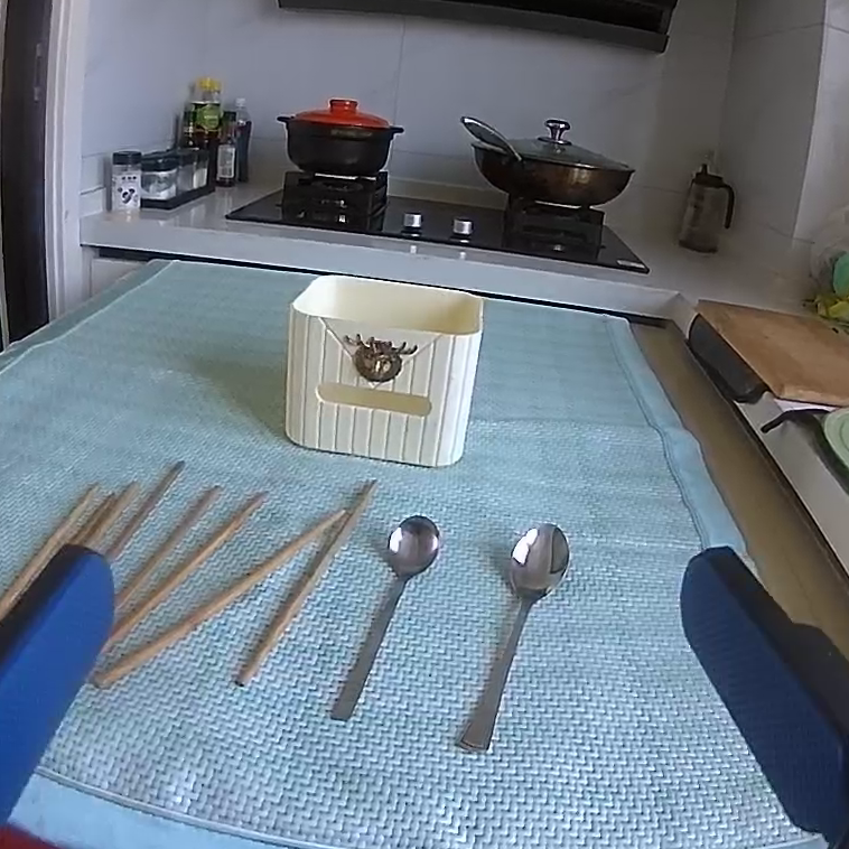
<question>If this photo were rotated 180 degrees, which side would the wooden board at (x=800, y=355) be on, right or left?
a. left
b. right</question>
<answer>a</answer>
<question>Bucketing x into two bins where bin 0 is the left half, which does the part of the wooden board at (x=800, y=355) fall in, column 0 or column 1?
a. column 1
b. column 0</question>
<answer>a</answer>
